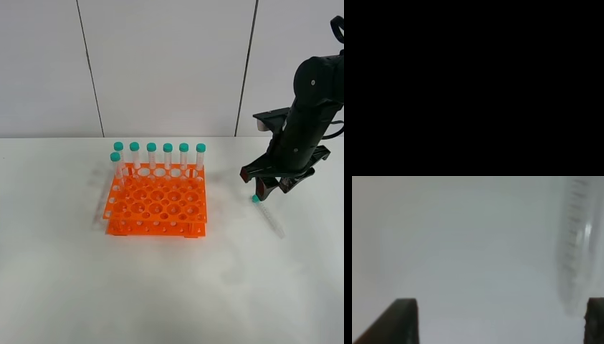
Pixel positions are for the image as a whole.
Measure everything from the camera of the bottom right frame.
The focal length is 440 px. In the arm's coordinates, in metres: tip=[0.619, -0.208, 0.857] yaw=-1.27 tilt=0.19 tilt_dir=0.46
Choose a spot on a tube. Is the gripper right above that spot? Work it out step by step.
Tube: at (587, 195)
Spot straight below the gripper: (490, 229)
Gap right in the image ≈ 0.049 m
Gap up in the image ≈ 0.018 m
Image right, in the arm's axes = (cos(yaw), sin(yaw)) = (cos(-1.27), sin(-1.27)) = (0.296, -0.955)
Image up, in the arm's axes = (-sin(yaw), cos(yaw)) = (0.955, 0.296)
Move = gap right · image right + gap up · image up = 0.049 · (0.296, -0.955) + 0.018 · (0.955, 0.296) = (0.032, -0.041) m
New position = tip + move = (0.619, -0.208) + (0.032, -0.041) = (0.651, -0.249) m
Distance to move = √(0.032² + (-0.041)²) = 0.052 m
Lined up (within 0.02 m)? 0.052 ≥ 0.02, so no
